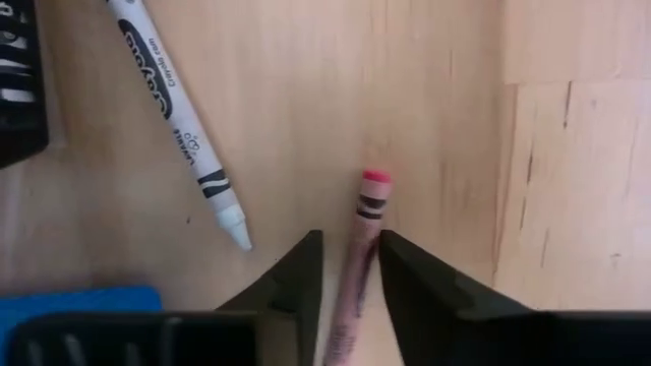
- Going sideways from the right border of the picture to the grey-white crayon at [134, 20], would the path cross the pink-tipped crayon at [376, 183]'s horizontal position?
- Yes.
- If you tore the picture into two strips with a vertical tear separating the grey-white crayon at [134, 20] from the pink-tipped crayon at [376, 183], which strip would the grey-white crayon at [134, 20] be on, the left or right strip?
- Left.
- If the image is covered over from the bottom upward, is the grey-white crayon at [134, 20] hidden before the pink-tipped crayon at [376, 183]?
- No.
